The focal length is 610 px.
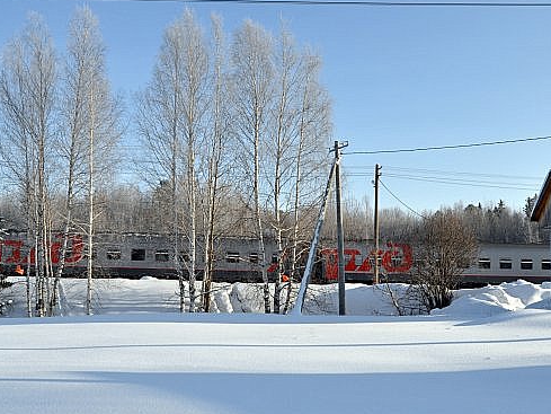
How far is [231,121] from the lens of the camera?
70.5ft

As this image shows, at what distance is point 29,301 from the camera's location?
69.9 feet

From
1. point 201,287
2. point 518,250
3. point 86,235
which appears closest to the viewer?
point 86,235

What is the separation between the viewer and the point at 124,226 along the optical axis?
1482 inches

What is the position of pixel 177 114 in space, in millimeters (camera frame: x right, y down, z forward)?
(-3429, -3230, 21159)

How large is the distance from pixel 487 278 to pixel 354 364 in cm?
2962

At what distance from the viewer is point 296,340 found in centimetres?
869

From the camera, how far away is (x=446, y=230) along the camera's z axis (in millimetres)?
22503

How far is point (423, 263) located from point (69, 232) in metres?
13.3

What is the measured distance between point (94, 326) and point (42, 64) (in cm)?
1337

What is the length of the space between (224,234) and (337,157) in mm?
6820

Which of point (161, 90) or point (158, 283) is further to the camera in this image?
point (158, 283)

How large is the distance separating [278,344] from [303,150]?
46.8ft

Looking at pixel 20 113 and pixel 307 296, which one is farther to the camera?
pixel 307 296

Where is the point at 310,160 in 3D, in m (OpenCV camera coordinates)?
(1.25, -1.65, 21.85)

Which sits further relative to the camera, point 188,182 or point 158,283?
point 158,283

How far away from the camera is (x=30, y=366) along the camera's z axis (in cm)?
576

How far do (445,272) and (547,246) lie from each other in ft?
50.4

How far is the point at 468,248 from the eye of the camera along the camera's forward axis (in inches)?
890

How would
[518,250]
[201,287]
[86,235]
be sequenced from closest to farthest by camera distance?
[86,235] → [201,287] → [518,250]

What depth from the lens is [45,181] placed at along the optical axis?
20.4 metres

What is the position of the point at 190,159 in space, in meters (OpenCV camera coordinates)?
(-2.93, -1.64, 21.02)

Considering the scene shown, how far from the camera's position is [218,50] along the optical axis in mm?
21750
